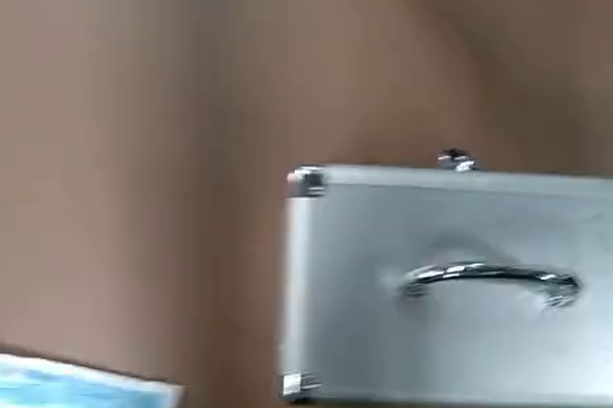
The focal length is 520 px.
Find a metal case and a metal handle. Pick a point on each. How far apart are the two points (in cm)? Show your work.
Metal case: at (443, 286), depth ≈ 33.6 cm
Metal handle: at (561, 286), depth ≈ 33.9 cm
Difference in the image plane ≈ 7.9 cm
Depth difference = 33.9 − 33.6 = 0.3 cm
Distance = √(difference in the image plane² + depth difference²) = √(7.9² + 0.3²) = 7.9 cm
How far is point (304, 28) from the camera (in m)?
0.470
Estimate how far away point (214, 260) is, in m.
0.480
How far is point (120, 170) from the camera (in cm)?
47.2
